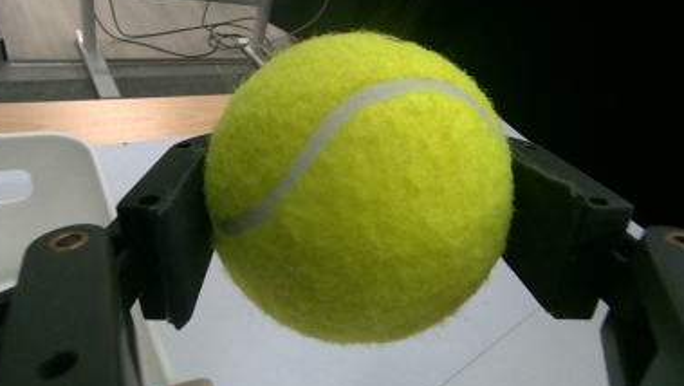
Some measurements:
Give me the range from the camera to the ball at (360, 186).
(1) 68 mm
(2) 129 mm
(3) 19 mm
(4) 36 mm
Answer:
1
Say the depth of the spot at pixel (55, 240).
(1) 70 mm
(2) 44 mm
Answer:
1
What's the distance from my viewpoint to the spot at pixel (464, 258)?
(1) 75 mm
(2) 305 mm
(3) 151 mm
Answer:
1
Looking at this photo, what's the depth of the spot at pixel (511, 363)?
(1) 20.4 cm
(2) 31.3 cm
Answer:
2
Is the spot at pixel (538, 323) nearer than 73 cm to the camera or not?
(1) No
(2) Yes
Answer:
2
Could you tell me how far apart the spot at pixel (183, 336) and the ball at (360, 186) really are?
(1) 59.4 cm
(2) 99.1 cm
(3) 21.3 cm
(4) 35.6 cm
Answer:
3
